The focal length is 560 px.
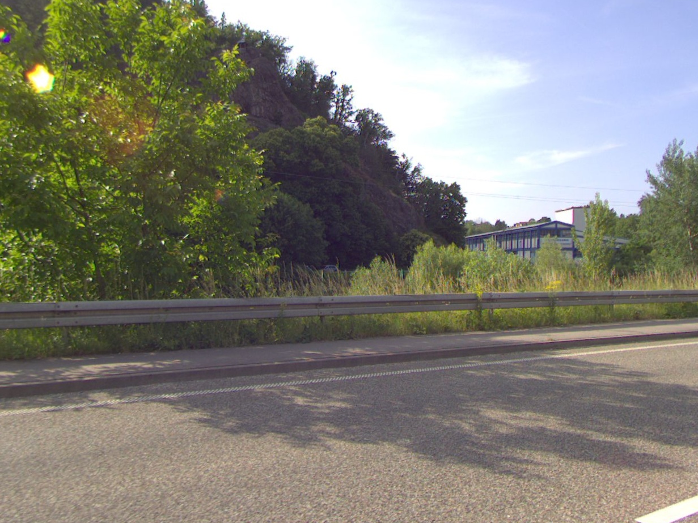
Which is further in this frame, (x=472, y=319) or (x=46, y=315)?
(x=472, y=319)

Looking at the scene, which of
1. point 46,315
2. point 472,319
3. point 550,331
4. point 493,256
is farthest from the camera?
point 493,256

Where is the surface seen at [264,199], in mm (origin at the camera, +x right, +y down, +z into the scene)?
(-1426, -991, 9234)

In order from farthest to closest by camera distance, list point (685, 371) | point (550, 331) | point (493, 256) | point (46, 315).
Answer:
point (493, 256)
point (550, 331)
point (685, 371)
point (46, 315)

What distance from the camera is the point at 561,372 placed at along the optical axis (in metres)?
7.08

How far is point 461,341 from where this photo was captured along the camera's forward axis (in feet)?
28.2

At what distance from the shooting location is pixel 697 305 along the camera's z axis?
15.5 meters

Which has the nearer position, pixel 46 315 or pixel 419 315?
pixel 46 315

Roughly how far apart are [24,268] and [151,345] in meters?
2.11

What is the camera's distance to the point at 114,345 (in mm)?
7188

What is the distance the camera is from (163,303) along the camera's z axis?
846cm

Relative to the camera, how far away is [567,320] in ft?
39.4

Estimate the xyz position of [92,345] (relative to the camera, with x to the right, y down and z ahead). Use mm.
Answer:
(-3352, 1057, 7059)

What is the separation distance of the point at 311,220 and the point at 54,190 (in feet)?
230

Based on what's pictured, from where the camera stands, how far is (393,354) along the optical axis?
7.67 m

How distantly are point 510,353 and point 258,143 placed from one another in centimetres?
635

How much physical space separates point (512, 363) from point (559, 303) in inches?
228

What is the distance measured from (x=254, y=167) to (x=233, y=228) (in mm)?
1610

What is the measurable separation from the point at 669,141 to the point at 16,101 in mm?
53849

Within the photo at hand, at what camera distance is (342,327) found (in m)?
9.41

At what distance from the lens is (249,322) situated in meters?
8.57

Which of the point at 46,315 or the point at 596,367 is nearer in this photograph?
the point at 46,315

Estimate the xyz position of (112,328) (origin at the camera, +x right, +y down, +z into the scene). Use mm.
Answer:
(-3244, 882, 7407)
